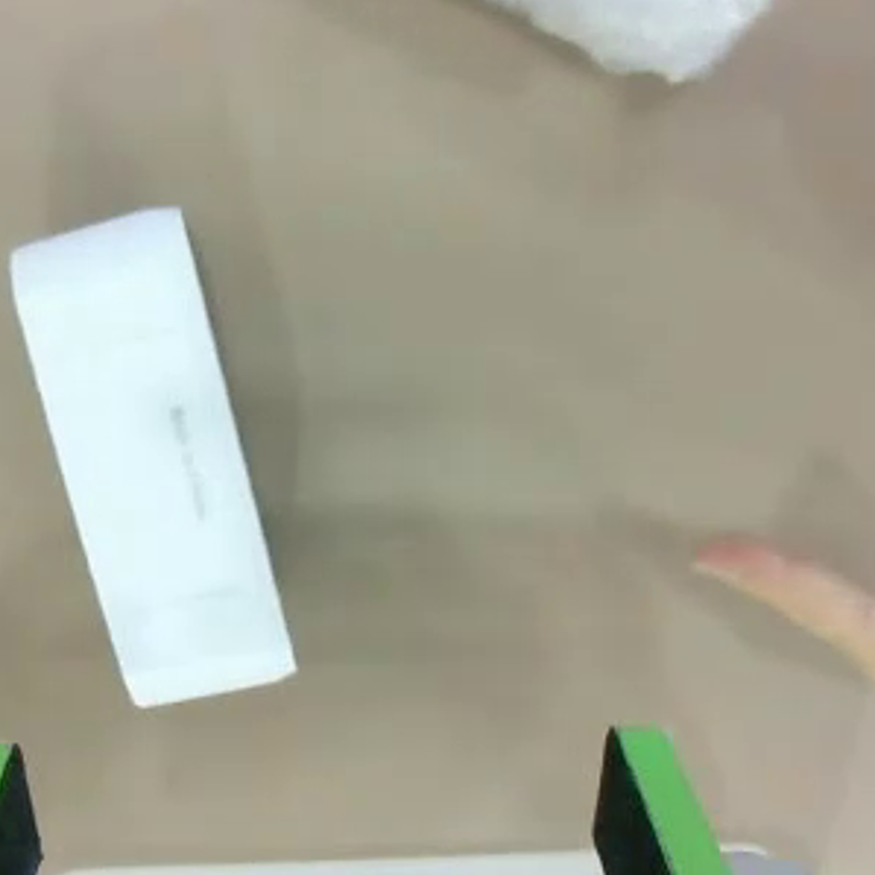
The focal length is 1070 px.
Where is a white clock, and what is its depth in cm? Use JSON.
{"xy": [156, 460], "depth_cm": 27.5}
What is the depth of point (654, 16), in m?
0.276
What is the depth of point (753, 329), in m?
0.357
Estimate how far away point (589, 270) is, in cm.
34.9
